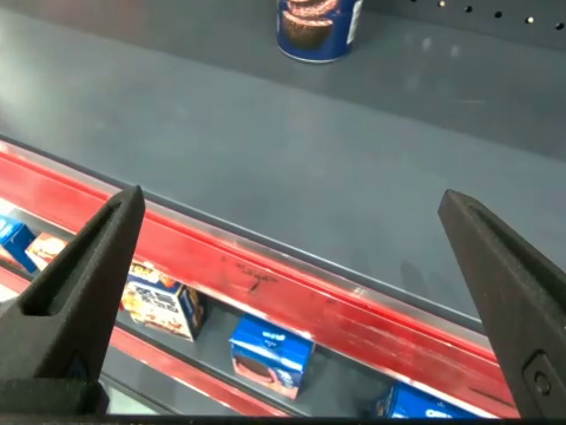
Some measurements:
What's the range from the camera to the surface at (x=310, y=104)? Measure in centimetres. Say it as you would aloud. Twenty-four centimetres.
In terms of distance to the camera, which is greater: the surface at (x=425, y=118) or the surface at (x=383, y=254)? The surface at (x=425, y=118).
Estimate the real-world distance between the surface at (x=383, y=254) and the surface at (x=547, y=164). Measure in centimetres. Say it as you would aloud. Twelve centimetres.
